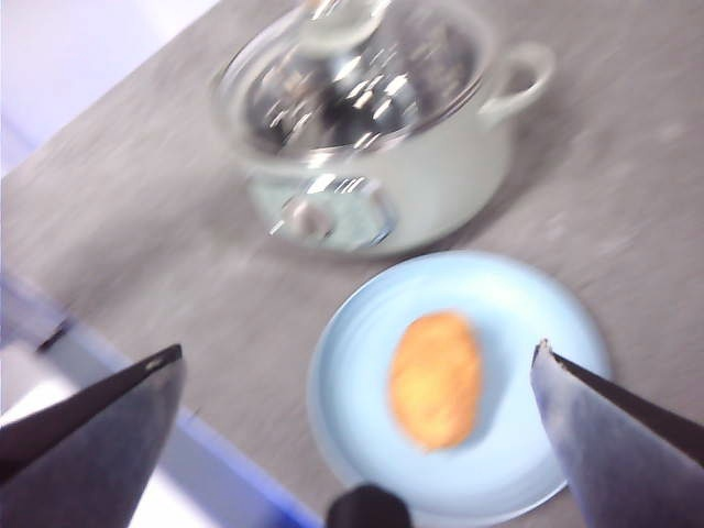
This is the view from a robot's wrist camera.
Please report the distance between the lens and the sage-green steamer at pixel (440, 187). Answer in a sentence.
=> The camera is separated from the sage-green steamer at pixel (440, 187) by 376 mm.
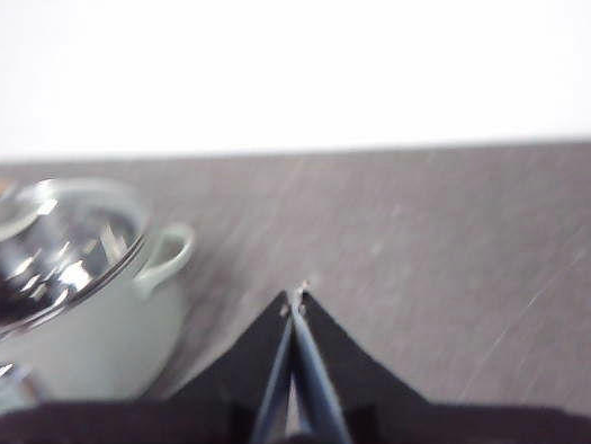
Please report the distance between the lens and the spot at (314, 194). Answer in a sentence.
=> The camera is separated from the spot at (314, 194) by 716 mm.
